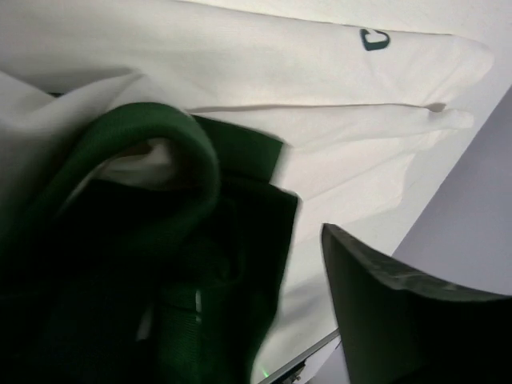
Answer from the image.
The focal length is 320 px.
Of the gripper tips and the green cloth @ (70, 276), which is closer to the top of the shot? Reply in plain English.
The gripper tips are closer to the top edge than the green cloth @ (70, 276).
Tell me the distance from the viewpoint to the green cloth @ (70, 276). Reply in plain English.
It's roughly 0.084 meters from the lens.
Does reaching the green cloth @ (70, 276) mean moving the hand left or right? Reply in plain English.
Looks like left.
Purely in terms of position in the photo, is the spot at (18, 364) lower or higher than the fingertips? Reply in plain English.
In the photo, the spot at (18, 364) appears lower than the fingertips.
